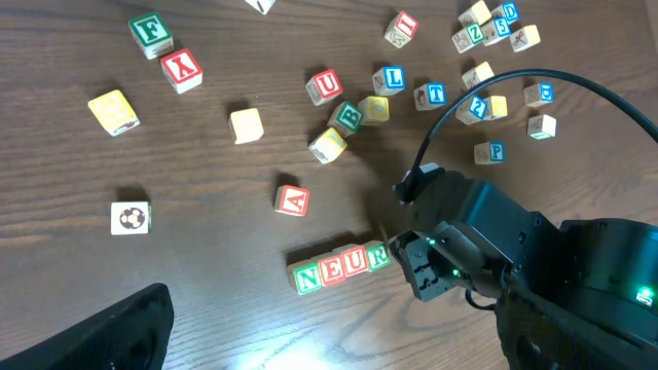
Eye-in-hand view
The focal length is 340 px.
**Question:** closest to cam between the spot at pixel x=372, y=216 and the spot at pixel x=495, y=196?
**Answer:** The spot at pixel x=495, y=196.

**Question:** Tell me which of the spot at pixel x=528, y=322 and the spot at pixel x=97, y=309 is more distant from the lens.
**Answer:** The spot at pixel x=97, y=309.

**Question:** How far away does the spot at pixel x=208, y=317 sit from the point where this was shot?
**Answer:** ~36.2 centimetres.

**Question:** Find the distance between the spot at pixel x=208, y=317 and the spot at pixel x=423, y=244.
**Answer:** ~24.4 centimetres.

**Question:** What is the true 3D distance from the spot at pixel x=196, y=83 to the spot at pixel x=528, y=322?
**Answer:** ~37.8 centimetres.

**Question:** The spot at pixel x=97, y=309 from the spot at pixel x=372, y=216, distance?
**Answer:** ~32.0 centimetres.

